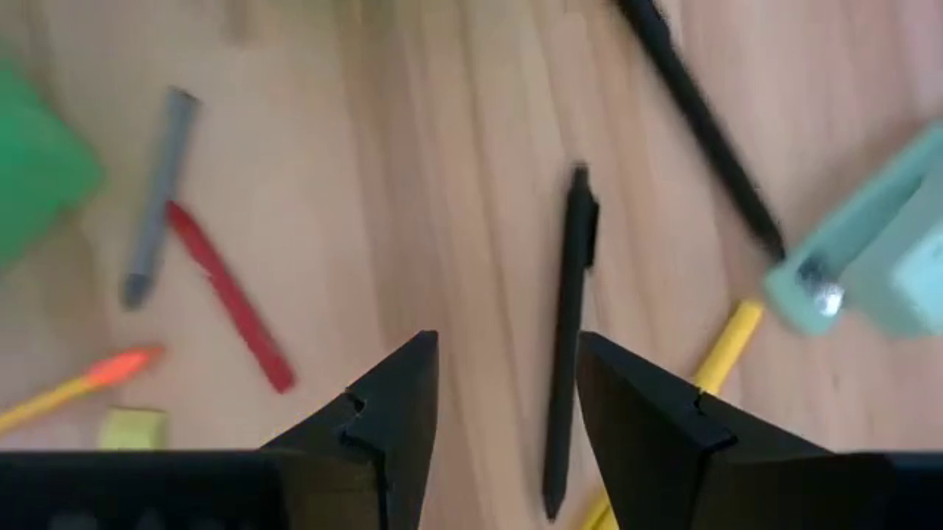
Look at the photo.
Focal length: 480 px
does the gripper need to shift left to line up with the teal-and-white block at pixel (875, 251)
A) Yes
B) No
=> B
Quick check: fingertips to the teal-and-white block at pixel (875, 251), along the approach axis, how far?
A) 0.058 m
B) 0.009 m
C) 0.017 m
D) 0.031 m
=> A
